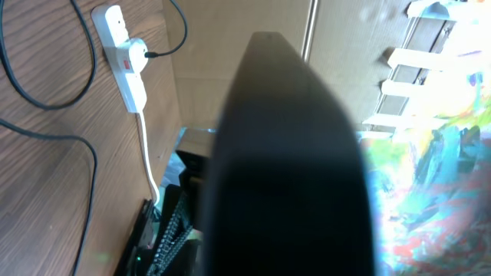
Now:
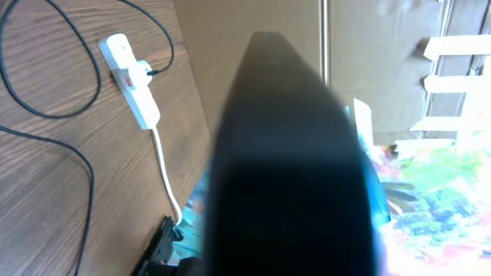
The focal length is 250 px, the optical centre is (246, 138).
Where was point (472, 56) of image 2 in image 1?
[420, 69]
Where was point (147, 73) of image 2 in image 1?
[145, 55]
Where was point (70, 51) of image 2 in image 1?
[67, 26]
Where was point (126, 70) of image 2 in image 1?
[125, 50]
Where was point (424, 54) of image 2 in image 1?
[388, 62]
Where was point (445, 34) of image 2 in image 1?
[406, 46]
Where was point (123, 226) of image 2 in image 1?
[113, 216]
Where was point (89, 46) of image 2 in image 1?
[84, 18]
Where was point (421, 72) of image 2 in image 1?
[381, 76]
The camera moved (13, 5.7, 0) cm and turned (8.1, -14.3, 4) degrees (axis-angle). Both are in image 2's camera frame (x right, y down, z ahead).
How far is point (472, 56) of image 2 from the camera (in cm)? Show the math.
Match in image 1: (420, 69)
Lens distortion: small
Without the rotation = (420, 69) rotated by (-8.1, 14.3, -4) degrees = (519, 77)
Shift in x = 519 − 472 = 47 px
Pixels from centre = 519 − 246 = 273 px
Depth = (focal length × move right − pixels from centre × move ahead) ÷ shift = (250 × 13 − 273 × 0) ÷ 47 = (3250 − 0) ÷ 47 = 3250 ÷ 47 = 69.1 cm
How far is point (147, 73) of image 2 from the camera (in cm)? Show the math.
Match in image 1: (145, 55)
Lens distortion: small
Without the rotation = (145, 55) rotated by (-8.1, 14.3, -4) degrees = (211, 101)
Shift in x = 211 − 147 = 64 px
Pixels from centre = 211 − 246 = -35 px
Depth = (focal length × move right − pixels from centre × move ahead) ÷ shift = (250 × 13 − (-35) × 0) ÷ 64 = (3250 − 0) ÷ 64 = 3250 ÷ 64 = 50.8 cm
